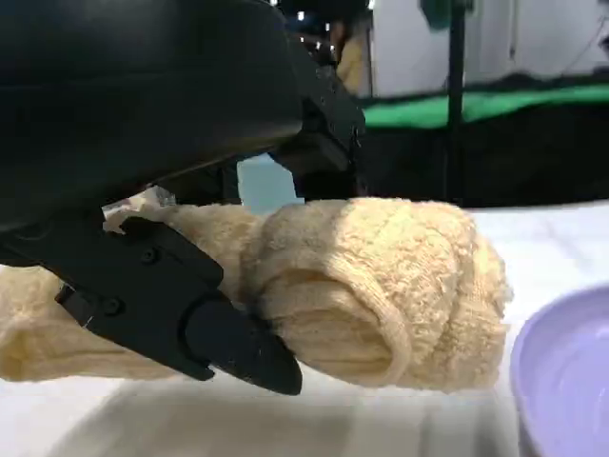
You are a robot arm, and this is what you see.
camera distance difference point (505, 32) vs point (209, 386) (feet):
4.1
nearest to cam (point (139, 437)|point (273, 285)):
point (273, 285)
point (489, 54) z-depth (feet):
4.9
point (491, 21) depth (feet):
4.8
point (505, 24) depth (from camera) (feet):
4.7
